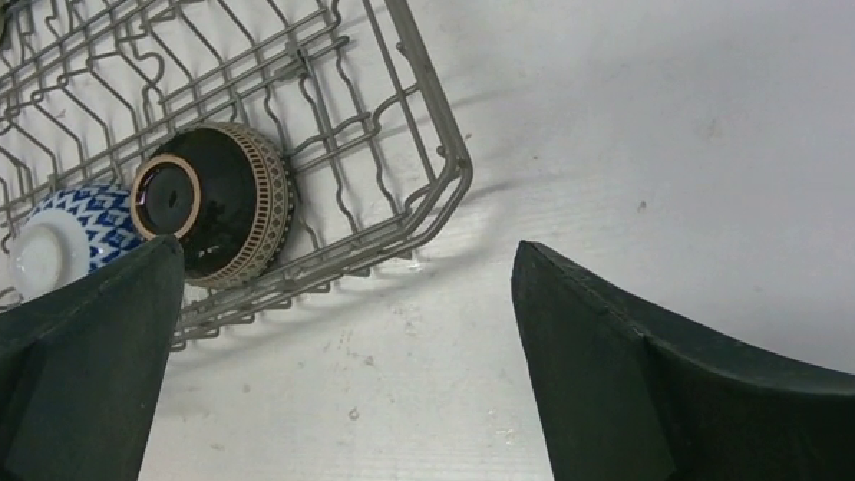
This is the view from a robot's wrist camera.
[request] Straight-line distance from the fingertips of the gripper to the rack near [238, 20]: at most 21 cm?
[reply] no
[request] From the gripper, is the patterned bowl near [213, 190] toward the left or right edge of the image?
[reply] left
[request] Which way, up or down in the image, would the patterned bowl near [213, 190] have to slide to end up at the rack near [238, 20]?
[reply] up
